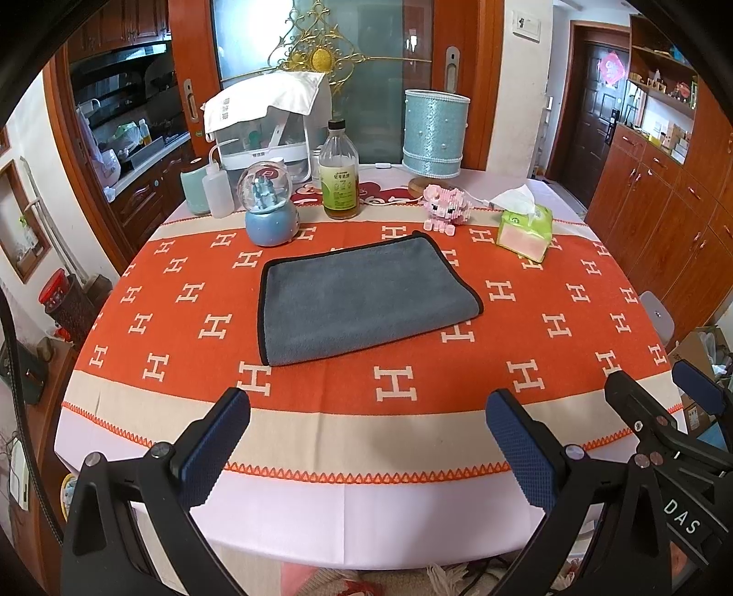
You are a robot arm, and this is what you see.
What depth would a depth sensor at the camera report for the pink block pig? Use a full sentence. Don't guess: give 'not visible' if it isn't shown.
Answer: The pink block pig lies at roughly 475 mm from the camera.
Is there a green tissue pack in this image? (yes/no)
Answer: Yes.
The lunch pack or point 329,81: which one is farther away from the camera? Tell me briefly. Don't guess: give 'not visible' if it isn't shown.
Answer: not visible
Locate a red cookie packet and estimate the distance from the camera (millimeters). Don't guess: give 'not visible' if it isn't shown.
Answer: not visible
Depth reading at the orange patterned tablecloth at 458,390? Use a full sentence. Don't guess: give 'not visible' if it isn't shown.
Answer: The camera's distance to the orange patterned tablecloth at 458,390 comes out to 313 mm.
